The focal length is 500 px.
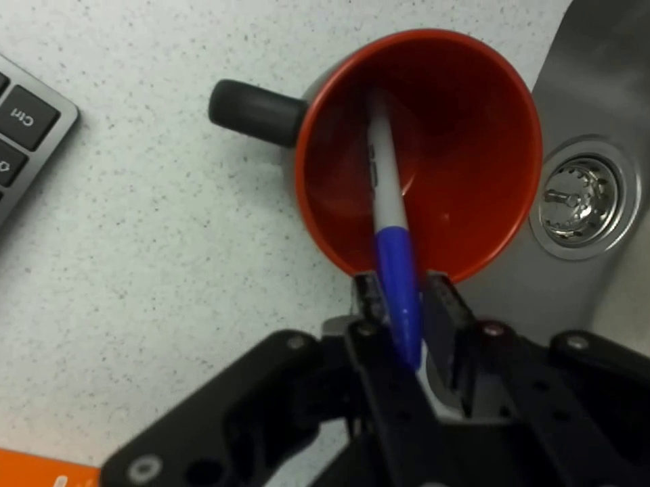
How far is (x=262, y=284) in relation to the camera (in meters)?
0.256

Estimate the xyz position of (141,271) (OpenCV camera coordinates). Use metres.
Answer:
(-0.090, 0.014, 0.240)

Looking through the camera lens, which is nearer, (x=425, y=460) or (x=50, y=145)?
(x=425, y=460)

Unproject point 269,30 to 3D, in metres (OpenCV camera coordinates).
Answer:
(-0.025, -0.098, 0.228)

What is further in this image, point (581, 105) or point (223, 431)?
point (581, 105)

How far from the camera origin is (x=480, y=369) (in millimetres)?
119

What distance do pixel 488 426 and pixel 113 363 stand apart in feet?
0.679

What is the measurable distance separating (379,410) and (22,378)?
0.221 m

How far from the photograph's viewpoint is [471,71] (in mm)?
177

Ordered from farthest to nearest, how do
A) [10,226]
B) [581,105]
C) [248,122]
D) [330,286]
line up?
[581,105] > [330,286] > [10,226] > [248,122]

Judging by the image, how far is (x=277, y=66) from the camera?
0.232m

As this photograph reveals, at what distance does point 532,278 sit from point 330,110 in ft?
1.079

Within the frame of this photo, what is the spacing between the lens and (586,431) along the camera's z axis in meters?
0.085

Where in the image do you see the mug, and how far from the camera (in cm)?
(469, 136), 20.9 cm

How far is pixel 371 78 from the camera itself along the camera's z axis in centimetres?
21.7

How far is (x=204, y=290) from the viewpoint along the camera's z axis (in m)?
0.250

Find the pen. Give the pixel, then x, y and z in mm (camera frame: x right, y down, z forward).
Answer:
(388,178), at (24, -25, 191)

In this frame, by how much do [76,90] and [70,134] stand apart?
1.9 centimetres

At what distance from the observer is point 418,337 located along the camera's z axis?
0.162 m
